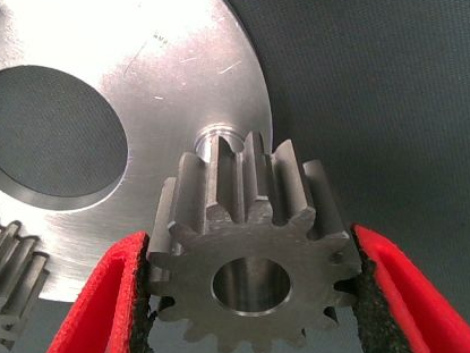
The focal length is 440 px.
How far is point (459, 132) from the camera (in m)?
0.13
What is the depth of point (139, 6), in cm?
11.2
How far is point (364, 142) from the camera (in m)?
0.14
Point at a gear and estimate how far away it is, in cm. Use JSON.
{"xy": [254, 254], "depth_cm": 8.1}
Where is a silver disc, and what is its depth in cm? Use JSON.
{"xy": [100, 3], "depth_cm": 11.2}
